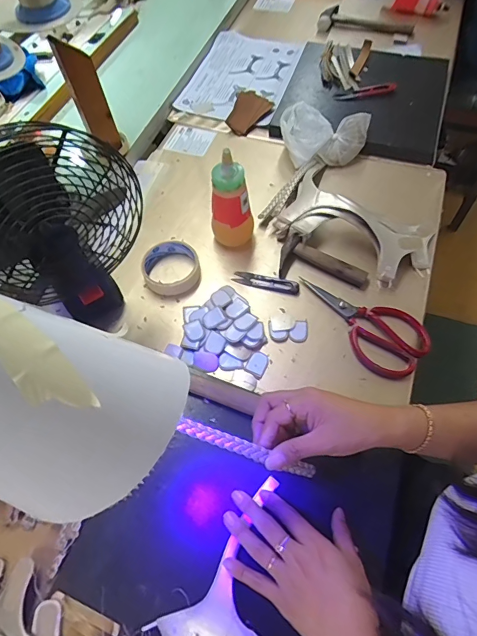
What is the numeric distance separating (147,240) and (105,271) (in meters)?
0.145

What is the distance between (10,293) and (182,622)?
39.8cm

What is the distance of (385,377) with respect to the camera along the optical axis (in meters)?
0.521

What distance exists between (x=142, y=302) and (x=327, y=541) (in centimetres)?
39.4

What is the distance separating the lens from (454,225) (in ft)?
4.925

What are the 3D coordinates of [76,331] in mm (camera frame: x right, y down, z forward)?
(-78, 7, 194)

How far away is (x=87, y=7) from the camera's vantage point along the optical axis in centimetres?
98.4

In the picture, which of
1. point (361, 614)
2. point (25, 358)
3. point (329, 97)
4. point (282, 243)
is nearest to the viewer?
point (25, 358)

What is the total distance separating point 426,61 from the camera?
2.730 feet

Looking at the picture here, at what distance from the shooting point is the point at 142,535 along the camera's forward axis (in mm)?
431

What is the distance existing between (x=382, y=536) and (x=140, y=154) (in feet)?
2.362

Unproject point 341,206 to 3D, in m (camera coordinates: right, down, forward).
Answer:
(0.155, -0.168, 0.605)

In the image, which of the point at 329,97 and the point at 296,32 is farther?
the point at 296,32

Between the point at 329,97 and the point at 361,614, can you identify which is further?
the point at 329,97

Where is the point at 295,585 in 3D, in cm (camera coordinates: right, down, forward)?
(5.1, 24.0, 36.0)

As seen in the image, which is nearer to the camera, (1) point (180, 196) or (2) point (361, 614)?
(2) point (361, 614)

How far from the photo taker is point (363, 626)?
31.4cm

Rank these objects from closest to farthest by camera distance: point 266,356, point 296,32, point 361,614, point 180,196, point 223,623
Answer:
point 361,614 < point 223,623 < point 266,356 < point 180,196 < point 296,32

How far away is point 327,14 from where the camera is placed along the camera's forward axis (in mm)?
908

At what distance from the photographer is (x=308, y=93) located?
807mm

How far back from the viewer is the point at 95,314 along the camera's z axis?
55.8 centimetres

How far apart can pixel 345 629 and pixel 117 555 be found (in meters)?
0.230

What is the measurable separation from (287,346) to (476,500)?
0.297 meters
